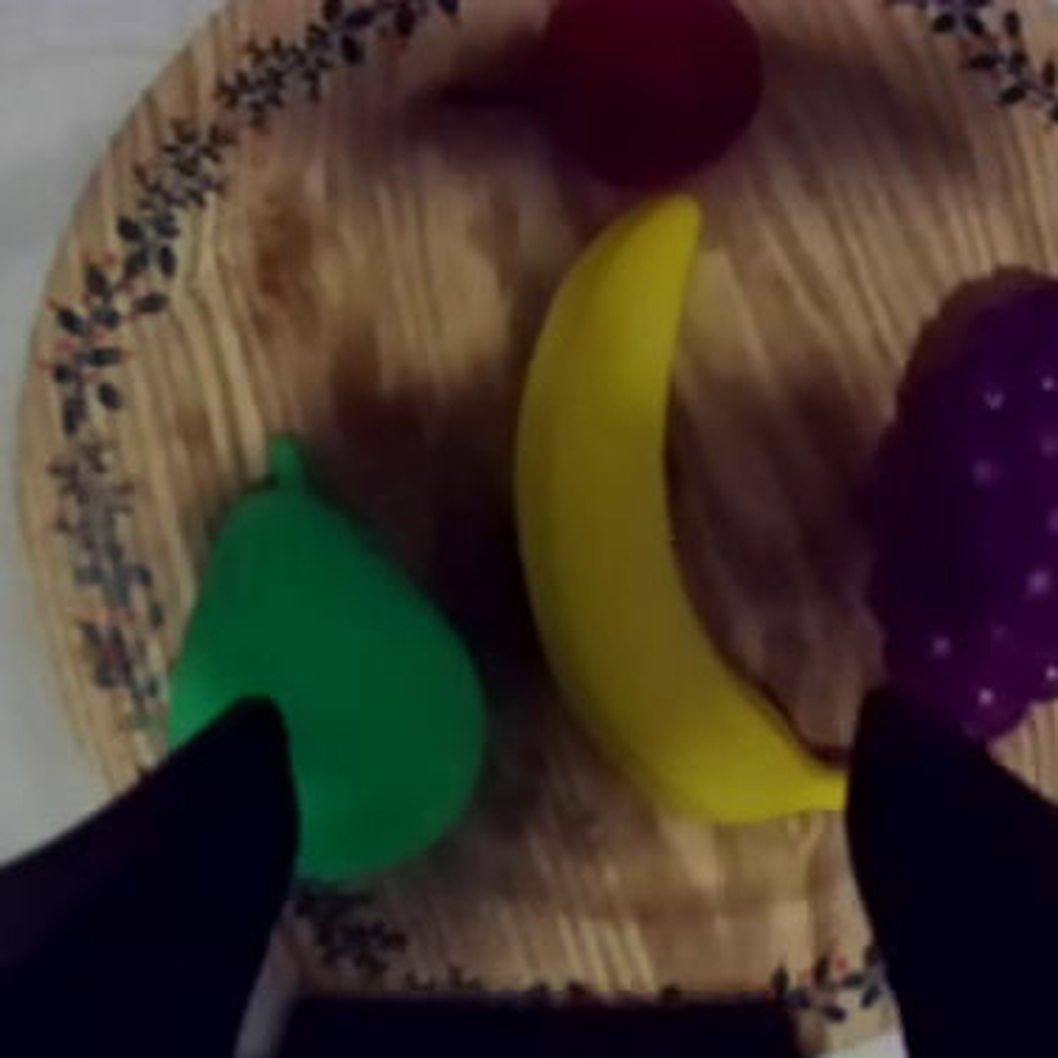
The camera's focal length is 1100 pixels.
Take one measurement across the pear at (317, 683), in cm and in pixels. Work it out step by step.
Real size ~ 7.2 cm
Endpoints: (203, 565), (449, 821)
Size in pixels = sqrt((449 - 203)**2 + (821 - 565)**2) = 355 px
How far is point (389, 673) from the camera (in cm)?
20.0
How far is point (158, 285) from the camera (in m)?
0.223
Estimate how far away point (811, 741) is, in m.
0.258
